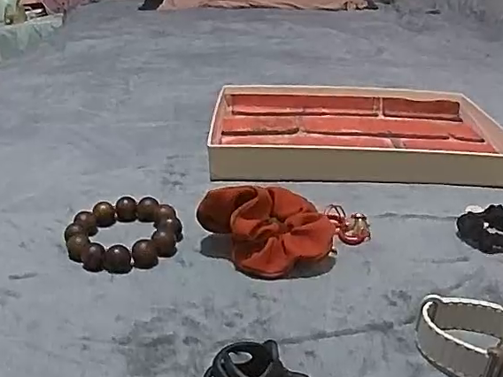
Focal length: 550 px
Q1. Compared with the white-strap watch at pixel [500, 365], which side edge of the frame is the orange scrunchie at pixel [279, 228] closer to, right or left?
A1. left

Q2. If the camera pans steadily, which direction, right or left, makes the white-strap watch at pixel [500, 365] drop out of view soonest?
A2. left

